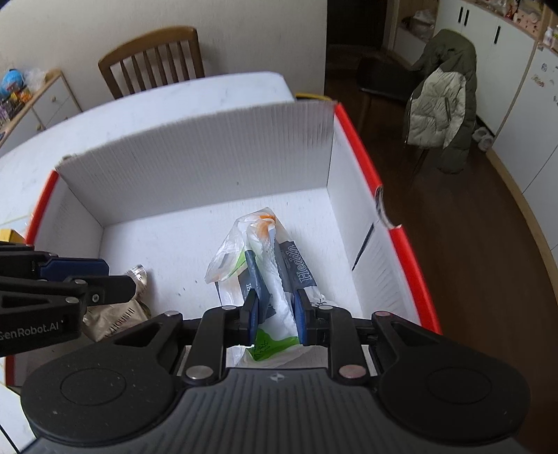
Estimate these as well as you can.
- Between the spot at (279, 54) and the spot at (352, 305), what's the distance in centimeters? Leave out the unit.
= 118.1
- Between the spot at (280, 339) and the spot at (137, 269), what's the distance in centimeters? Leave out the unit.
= 16.7
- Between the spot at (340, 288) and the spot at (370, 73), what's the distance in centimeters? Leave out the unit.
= 124.8
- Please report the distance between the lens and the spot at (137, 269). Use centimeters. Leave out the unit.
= 22.4
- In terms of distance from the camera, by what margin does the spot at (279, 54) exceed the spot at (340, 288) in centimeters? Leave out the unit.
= 77.5
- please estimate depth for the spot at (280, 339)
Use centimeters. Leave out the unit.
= 12.9
